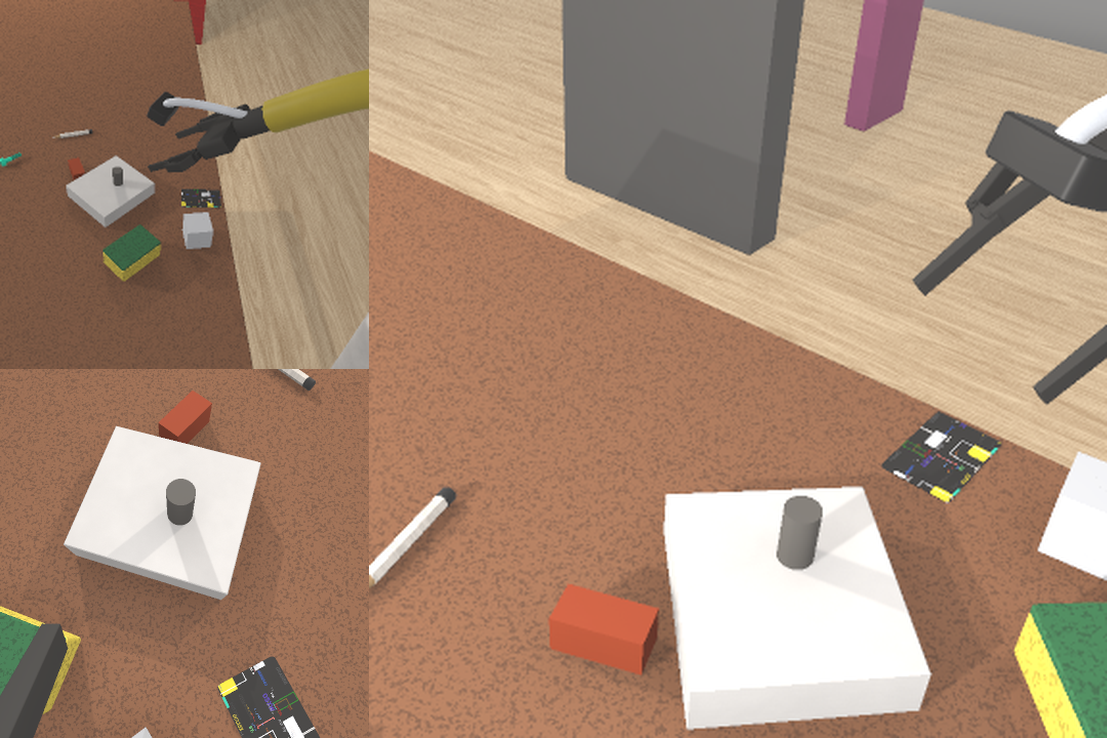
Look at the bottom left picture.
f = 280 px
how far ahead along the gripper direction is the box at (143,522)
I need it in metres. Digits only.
0.148
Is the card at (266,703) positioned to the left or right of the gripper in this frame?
right
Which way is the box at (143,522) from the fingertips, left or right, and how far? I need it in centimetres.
left by 4.3
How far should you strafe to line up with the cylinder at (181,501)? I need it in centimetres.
left by 1.2
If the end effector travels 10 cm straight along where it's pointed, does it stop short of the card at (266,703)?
No.
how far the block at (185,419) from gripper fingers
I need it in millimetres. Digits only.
243
